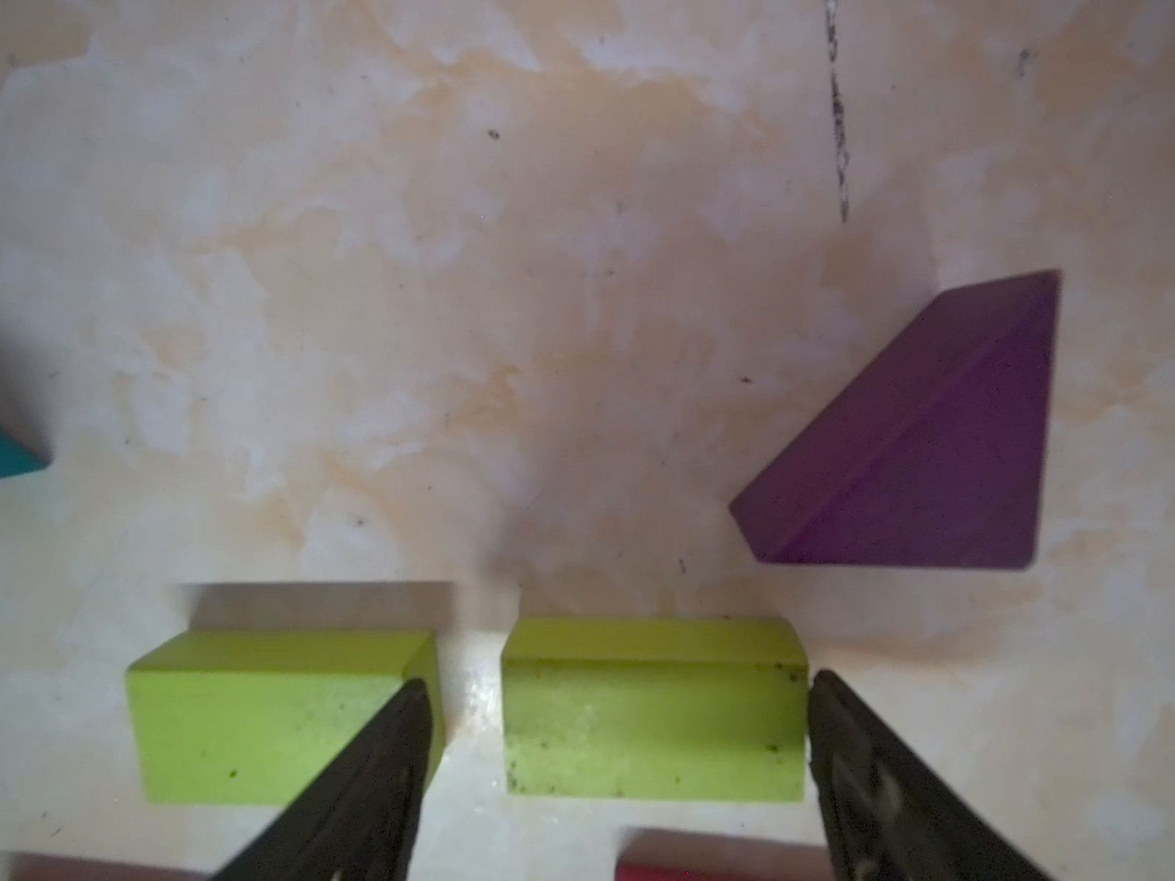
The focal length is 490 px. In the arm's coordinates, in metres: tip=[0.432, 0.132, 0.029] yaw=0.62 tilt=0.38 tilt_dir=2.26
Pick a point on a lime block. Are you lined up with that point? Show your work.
Lime block: pixel (654, 724)
Spot straight below the gripper: (612, 710)
Error right in the picture ≈ 0.008 m
Error up in the picture ≈ -0.002 m
Picture right, in the arm's axes = (cos(yaw), sin(yaw)) = (cos(0.62), sin(0.62)) = (0.814, 0.581)
Picture up, in the arm's axes = (-sin(yaw), cos(yaw)) = (-0.581, 0.814)
Move = error right * picture right + error up * picture up = 0.008 * (0.814, 0.581) + (-0.002) * (-0.581, 0.814) = (0.008, 0.003) m
Goal = tip + move = (0.432, 0.132) + (0.008, 0.003) = (0.440, 0.135) m
Length of the move = sqrt(0.008^2 + 0.003^2) = 0.009 m
Lined up (within 0.02 m)? 0.009 < 0.02, so yes
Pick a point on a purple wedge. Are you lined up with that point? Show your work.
Purple wedge: pixel (923, 457)
Spot straight below the gripper: (612, 710)
Error right in the picture ≈ 0.048 m
Error up in the picture ≈ 0.050 m
Picture right, in the arm's axes = (cos(yaw), sin(yaw)) = (cos(0.62), sin(0.62)) = (0.814, 0.581)
Picture up, in the arm's axes = (-sin(yaw), cos(yaw)) = (-0.581, 0.814)
Move = error right * picture right + error up * picture up = 0.048 * (0.814, 0.581) + 0.050 * (-0.581, 0.814) = (0.010, 0.069) m
Goal = tip + move = (0.432, 0.132) + (0.010, 0.069) = (0.442, 0.201) m
Length of the move = sqrt(0.010^2 + 0.069^2) = 0.070 m
Lined up (within 0.02 m)? 0.070 >= 0.02, so no
